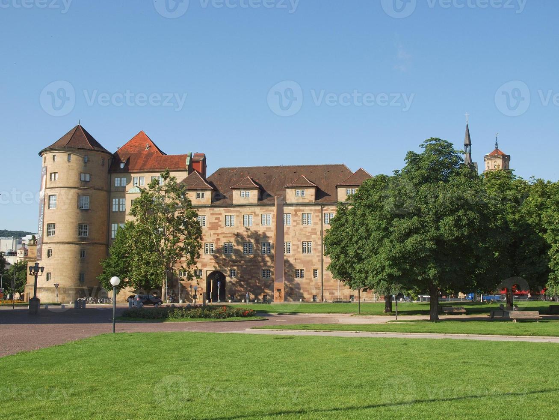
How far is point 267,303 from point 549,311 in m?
34.7

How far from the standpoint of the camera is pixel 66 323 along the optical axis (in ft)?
113

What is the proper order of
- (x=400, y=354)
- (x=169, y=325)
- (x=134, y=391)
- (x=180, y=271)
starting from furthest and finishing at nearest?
(x=180, y=271) > (x=169, y=325) > (x=400, y=354) > (x=134, y=391)

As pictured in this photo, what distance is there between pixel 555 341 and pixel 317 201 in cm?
5759

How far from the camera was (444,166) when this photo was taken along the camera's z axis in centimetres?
3794

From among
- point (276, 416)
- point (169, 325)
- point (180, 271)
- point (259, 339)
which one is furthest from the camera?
point (180, 271)

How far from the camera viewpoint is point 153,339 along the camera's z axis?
74.3 feet

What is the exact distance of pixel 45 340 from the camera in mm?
23188

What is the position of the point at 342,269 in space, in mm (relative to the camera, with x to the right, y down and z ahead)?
(5790, 5456, 54562)

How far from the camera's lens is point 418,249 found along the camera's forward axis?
34.1 meters

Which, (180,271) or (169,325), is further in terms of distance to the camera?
(180,271)

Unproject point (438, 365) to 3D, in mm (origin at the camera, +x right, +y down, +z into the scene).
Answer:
(4131, 4036, 15422)

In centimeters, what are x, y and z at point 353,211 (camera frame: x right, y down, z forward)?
(660, 13, 5281)

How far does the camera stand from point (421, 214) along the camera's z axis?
3569cm

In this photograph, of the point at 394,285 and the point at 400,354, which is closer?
the point at 400,354

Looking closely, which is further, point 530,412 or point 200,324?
point 200,324

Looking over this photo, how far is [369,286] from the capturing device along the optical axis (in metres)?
39.1

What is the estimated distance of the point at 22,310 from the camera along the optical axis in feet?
172

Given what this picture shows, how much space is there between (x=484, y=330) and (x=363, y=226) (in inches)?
681

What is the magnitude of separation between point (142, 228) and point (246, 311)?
29.0m

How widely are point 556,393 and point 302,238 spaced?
6739 cm

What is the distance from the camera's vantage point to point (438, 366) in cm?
1520

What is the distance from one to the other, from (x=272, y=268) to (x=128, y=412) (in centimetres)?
6899
